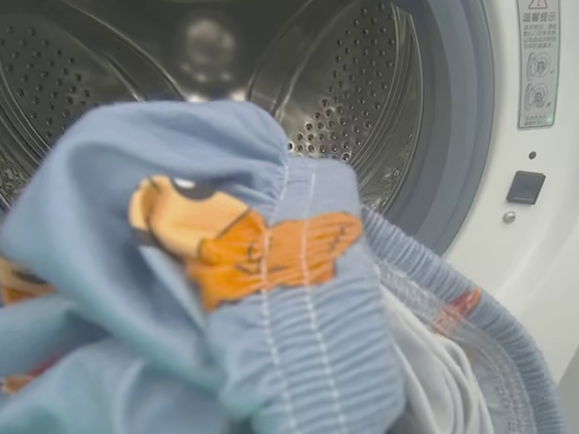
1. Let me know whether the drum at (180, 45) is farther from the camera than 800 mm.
no
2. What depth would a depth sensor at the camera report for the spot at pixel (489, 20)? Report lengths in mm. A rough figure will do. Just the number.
258
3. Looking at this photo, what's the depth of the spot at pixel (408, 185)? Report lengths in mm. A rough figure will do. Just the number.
330
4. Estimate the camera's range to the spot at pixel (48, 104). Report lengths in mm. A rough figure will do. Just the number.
534
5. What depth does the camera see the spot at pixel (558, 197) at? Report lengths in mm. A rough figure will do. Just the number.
315
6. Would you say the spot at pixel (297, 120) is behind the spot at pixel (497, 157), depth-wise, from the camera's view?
yes
